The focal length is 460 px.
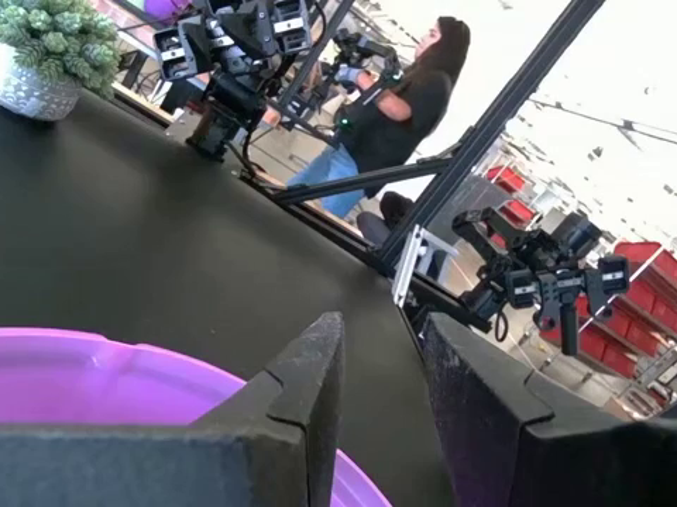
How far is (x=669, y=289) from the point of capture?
3970mm

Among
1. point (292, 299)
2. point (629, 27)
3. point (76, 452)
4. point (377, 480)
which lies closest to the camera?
point (76, 452)

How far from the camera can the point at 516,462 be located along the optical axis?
0.062m

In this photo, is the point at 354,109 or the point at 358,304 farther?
the point at 354,109

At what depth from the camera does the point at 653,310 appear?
4.045 metres

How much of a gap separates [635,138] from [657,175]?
0.379m

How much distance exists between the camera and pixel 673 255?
394.6cm

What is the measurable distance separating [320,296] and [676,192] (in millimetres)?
4480

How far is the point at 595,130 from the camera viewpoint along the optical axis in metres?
4.175

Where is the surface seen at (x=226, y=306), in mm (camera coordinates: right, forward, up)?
(-106, 433, -50)

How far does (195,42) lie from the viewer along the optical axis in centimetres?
51.3

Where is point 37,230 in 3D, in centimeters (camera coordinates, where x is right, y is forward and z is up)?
(-23.5, 35.8, 1.8)

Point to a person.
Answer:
[401, 99]

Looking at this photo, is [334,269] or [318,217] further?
[318,217]

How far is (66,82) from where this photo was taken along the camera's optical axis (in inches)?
19.61

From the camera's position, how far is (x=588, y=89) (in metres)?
4.181

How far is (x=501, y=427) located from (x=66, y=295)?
1.090ft

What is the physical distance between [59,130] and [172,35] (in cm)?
16.8
